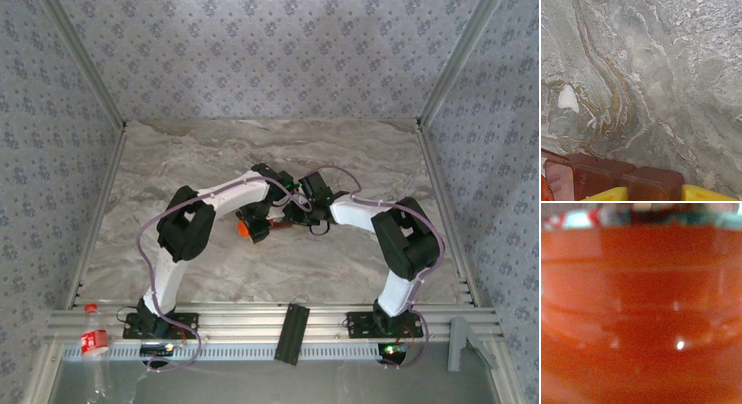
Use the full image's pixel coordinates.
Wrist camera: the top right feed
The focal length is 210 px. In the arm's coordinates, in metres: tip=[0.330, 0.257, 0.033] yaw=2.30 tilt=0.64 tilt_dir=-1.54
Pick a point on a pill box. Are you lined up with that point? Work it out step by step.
Pill box: pixel (597, 176)
Going straight down, the gripper lands at: (655, 195)
Error right in the picture ~ -0.030 m
Error up in the picture ~ 0.007 m
Picture right, in the arm's axes = (cos(yaw), sin(yaw)) = (cos(2.30), sin(2.30)) = (-0.666, 0.746)
Picture up, in the arm's axes = (-sin(yaw), cos(yaw)) = (-0.746, -0.666)
Move = error right * picture right + error up * picture up = -0.030 * (-0.666, 0.746) + 0.007 * (-0.746, -0.666) = (0.015, -0.027) m
New position = tip + move = (0.330, 0.257) + (0.015, -0.027) = (0.345, 0.230) m
Length of the move = sqrt(0.015**2 + (-0.027)**2) = 0.031 m
Lined up (within 0.02 m)? 0.031 >= 0.02, so no
